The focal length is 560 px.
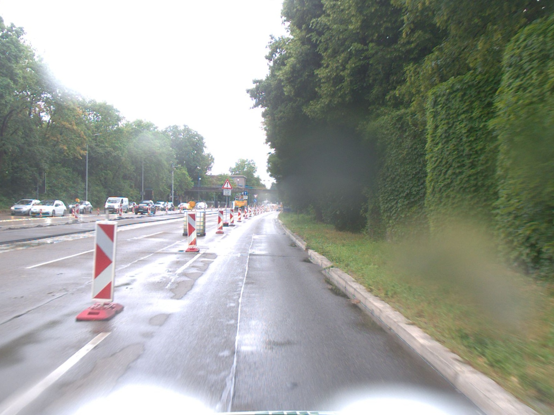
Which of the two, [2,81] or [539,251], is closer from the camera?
[539,251]

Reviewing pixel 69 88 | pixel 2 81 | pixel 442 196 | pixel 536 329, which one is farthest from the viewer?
pixel 69 88

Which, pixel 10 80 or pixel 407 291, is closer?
pixel 407 291

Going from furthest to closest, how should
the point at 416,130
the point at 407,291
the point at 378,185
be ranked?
the point at 378,185 > the point at 416,130 > the point at 407,291

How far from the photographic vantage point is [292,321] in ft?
23.8

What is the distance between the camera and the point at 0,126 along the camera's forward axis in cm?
5406

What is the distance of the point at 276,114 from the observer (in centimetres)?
2672

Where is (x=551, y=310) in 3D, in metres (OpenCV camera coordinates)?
(3.25, 1.16, 6.68)

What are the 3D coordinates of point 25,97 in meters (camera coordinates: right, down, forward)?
(-23.89, -9.94, 52.70)

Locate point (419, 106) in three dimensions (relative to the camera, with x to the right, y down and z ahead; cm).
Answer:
(441, -299, 1737)

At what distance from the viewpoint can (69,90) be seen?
5353 cm

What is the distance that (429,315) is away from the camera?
6.92m

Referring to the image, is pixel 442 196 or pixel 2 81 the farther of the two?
pixel 2 81

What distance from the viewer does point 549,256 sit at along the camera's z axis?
9.46 metres

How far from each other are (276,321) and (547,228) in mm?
4177

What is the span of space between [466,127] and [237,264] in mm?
6493

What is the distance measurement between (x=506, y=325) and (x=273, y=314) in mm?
3026

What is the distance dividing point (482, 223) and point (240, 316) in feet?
25.4

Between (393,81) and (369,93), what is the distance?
1263 millimetres

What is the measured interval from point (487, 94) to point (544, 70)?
3.75 meters

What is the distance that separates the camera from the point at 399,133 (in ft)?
60.7

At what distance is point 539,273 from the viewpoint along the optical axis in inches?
377

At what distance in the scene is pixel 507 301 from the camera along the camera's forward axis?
7.69 m
